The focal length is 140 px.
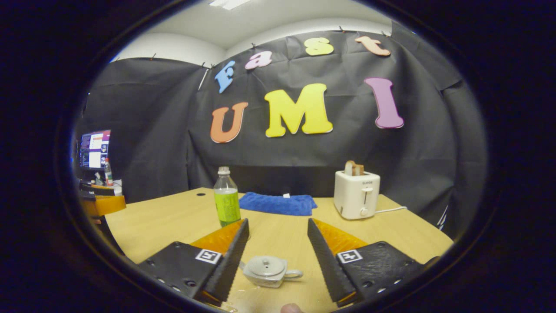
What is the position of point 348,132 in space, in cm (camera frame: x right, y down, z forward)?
(33.2, -19.6, 58.2)

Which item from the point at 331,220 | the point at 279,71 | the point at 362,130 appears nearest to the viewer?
the point at 331,220

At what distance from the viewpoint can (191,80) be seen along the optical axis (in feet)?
3.451

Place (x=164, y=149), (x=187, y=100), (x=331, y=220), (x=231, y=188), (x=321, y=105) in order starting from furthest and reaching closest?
(x=187, y=100), (x=164, y=149), (x=321, y=105), (x=331, y=220), (x=231, y=188)

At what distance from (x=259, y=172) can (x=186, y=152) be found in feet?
2.598

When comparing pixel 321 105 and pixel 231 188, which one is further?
pixel 321 105

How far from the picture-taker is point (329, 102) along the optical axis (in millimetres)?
605

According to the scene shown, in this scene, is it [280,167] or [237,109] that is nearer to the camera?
[280,167]

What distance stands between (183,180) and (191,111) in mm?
759

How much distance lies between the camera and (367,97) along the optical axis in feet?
1.637

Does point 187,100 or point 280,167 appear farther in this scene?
point 187,100

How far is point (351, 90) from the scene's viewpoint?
0.539m

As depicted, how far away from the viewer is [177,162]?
3.373 feet

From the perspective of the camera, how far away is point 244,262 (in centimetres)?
22.3

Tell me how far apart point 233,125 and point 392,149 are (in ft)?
3.127

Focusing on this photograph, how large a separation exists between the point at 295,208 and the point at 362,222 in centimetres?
26.6

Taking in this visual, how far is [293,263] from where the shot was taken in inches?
8.74

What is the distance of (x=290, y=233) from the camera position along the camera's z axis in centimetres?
35.8

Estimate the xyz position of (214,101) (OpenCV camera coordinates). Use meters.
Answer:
(-0.528, -0.672, 1.011)

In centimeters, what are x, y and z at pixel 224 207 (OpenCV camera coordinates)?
(-11.3, 9.3, 29.0)

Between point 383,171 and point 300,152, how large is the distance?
17.07 inches

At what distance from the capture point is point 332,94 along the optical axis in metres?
0.592

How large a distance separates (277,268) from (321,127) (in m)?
0.662
